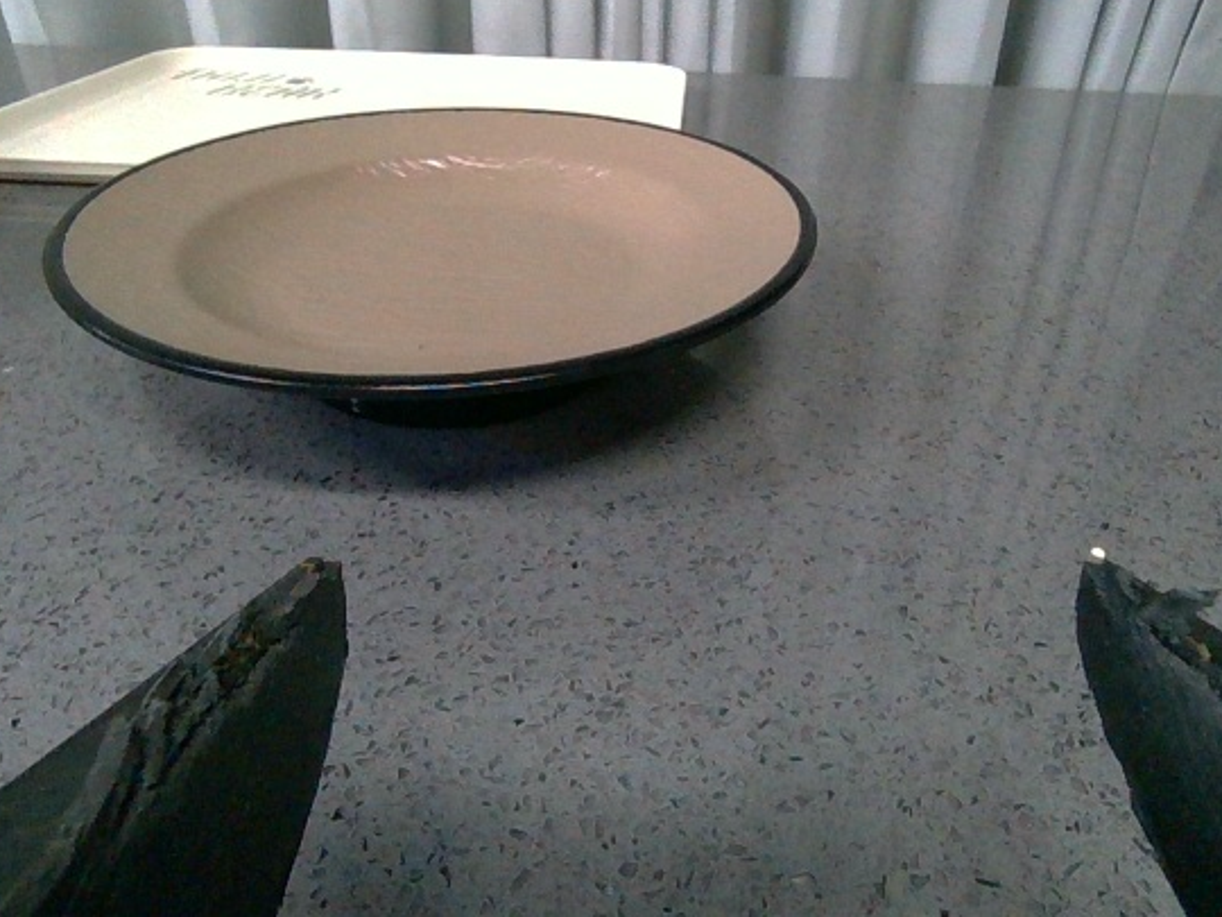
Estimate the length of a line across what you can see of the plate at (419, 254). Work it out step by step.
True span ≈ 20.4 cm
Edge pixels: (46, 254), (811, 254)
Apparent span = 811 − 46 = 765 px
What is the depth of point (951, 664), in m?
0.189
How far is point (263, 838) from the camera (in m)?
0.082
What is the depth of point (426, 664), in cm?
18.6
